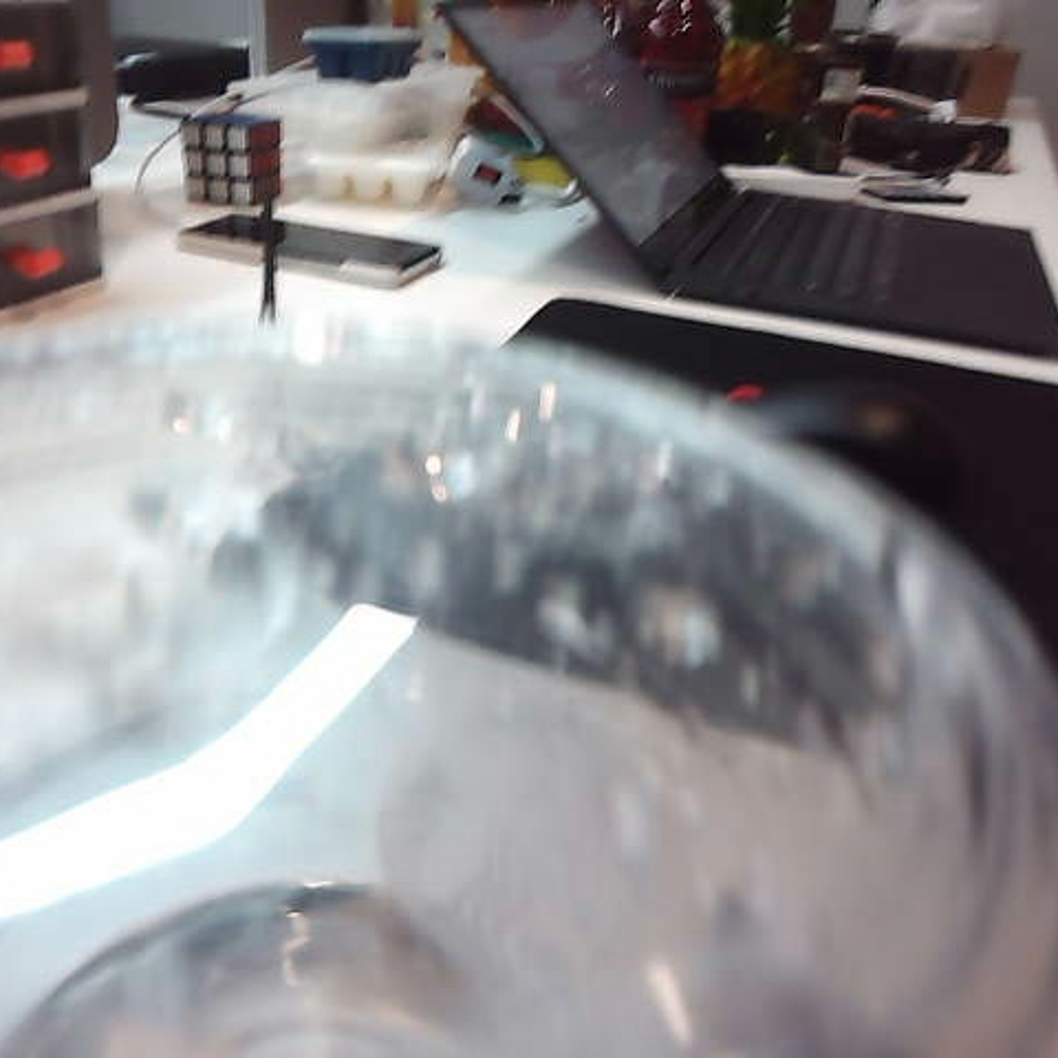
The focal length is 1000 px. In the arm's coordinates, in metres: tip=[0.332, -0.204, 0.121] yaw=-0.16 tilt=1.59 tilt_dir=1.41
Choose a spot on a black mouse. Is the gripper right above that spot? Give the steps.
Black mouse: at (884, 430)
Where the gripper would land: below the picture
Gap right in the picture ≈ 0.184 m
Gap up in the picture ≈ 0.287 m
Picture right, in the arm's axes = (cos(yaw), sin(yaw)) = (cos(-0.16), sin(-0.16)) = (0.987, -0.159)
Picture up, in the arm's axes = (-sin(yaw), cos(yaw)) = (0.159, 0.987)
Move = gap right × picture right + gap up × picture up = 0.184 × (0.987, -0.159) + 0.287 × (0.159, 0.987) = (0.227, 0.254) m
Target = tip + move = (0.332, -0.204) + (0.227, 0.254) = (0.559, 0.050) m
Distance to move = √(0.227² + 0.254²) = 0.341 m
Lined up (within 0.02 m)? 0.341 ≥ 0.02, so no
